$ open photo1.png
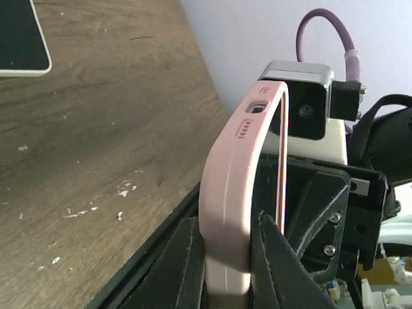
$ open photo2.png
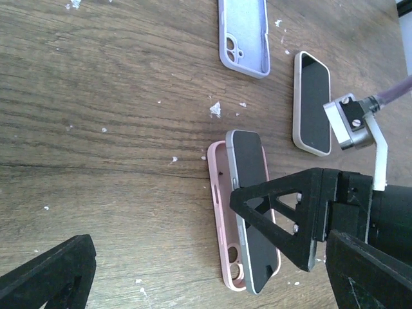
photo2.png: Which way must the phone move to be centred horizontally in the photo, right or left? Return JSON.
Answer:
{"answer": "left"}
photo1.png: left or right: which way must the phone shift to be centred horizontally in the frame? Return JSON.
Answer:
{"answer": "right"}
